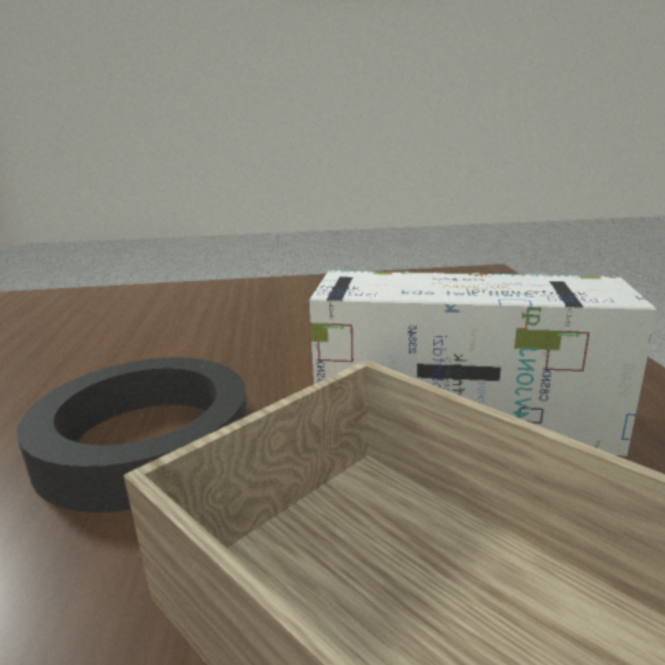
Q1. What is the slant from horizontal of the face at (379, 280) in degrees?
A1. 0°

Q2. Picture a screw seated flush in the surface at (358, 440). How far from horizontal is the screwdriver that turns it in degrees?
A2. 0°

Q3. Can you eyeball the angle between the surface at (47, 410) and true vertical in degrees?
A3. 89°

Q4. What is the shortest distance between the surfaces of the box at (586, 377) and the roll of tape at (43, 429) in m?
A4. 0.036 m

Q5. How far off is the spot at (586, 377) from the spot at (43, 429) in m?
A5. 0.252 m

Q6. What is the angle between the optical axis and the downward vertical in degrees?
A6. 68°

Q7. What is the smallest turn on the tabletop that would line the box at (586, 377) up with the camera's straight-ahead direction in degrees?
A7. 79°

